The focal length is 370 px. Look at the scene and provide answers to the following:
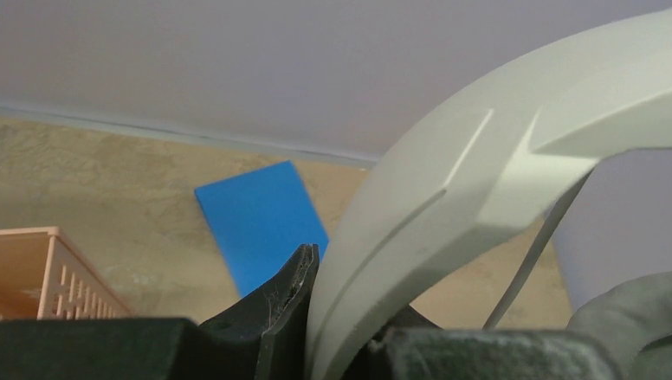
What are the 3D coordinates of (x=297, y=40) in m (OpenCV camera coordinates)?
(-0.050, -0.195, 0.486)

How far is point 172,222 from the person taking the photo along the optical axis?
0.553 metres

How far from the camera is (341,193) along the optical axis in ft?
2.159

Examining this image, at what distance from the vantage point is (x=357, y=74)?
1.767ft

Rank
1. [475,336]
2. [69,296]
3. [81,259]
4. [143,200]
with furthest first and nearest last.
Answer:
[143,200], [81,259], [69,296], [475,336]

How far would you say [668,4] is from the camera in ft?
1.458

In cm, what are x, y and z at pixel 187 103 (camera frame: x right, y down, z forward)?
(-22.8, -13.3, 58.3)

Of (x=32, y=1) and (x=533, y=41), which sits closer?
(x=32, y=1)

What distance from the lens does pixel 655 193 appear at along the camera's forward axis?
590mm

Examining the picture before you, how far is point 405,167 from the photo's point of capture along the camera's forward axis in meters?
0.074

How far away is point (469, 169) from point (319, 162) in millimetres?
620

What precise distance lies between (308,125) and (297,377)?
0.573m

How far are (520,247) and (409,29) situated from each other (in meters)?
0.485

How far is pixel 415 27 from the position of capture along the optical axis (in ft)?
1.545

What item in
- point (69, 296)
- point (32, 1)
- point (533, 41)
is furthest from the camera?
point (533, 41)

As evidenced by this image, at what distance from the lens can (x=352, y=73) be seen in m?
0.536

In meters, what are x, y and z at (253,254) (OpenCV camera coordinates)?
(-0.121, 0.095, 0.556)

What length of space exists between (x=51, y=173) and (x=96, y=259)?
147 millimetres

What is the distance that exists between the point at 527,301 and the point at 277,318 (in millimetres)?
710

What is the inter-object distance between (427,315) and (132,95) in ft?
1.868

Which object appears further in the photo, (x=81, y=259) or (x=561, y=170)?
(x=81, y=259)

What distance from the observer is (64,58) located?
506 mm

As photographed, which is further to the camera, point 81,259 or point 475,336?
point 81,259
